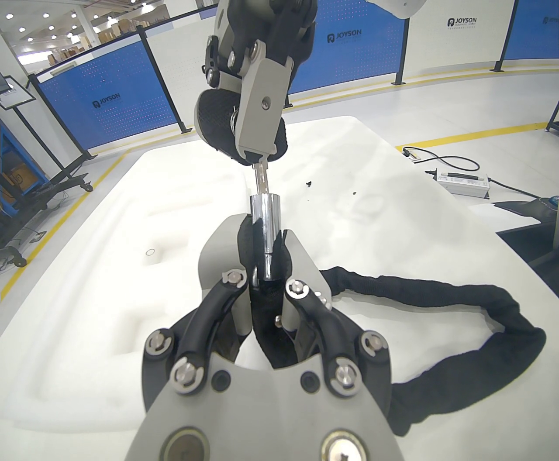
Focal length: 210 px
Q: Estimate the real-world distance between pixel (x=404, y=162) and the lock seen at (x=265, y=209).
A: approximately 34.7 cm
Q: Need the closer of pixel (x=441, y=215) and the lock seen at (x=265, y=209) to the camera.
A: the lock seen at (x=265, y=209)
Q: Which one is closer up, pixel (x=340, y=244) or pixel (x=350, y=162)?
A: pixel (x=340, y=244)
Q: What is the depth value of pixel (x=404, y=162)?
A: approximately 35.0 cm
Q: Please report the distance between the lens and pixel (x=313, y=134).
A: approximately 49.8 cm
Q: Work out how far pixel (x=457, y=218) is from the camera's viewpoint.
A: approximately 24.1 cm
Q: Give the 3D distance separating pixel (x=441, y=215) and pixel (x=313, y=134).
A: approximately 34.7 cm
